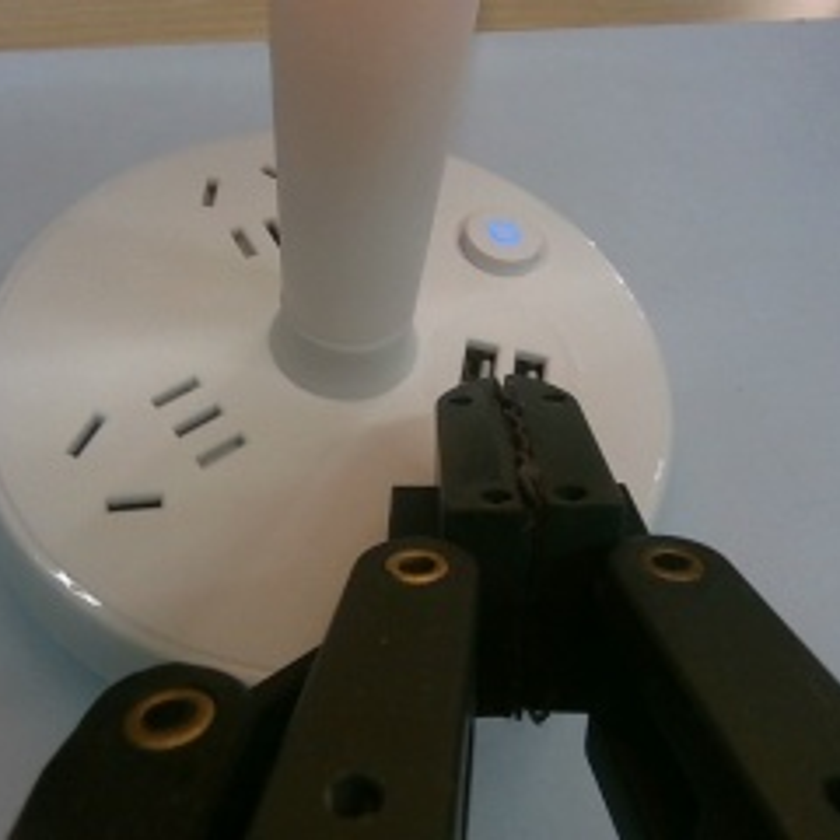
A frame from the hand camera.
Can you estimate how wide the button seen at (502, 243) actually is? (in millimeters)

16 mm, roughly.

